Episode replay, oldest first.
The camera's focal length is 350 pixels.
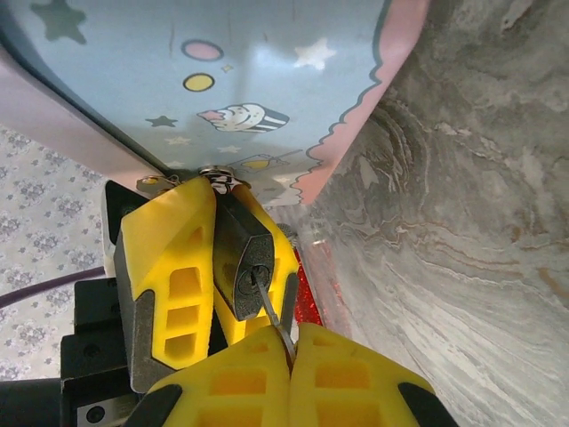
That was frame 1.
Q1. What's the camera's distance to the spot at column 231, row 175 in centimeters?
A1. 11.8

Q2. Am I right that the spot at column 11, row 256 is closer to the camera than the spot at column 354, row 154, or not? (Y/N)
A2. N

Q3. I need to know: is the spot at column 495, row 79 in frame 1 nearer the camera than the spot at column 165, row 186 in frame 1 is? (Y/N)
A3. Y

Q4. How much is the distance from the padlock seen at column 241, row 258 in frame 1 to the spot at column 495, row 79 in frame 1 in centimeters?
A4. 8.3

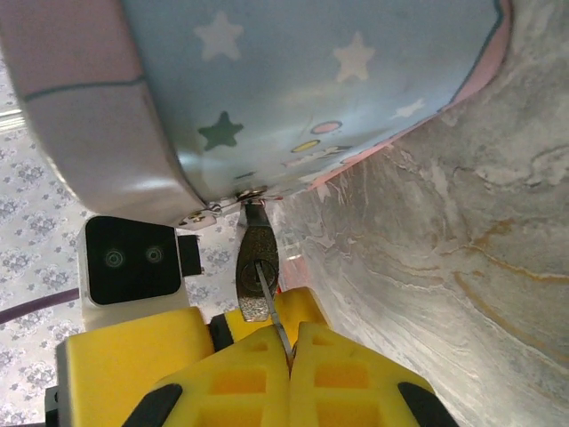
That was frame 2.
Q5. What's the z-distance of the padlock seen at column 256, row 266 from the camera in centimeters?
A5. 10.5

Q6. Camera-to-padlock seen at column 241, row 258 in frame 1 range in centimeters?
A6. 10.6

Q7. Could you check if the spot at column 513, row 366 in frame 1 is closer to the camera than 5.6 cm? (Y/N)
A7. N

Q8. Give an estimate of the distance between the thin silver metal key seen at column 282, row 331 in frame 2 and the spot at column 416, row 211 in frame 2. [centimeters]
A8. 5.3

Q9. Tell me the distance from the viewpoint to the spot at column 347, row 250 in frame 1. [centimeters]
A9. 27.6

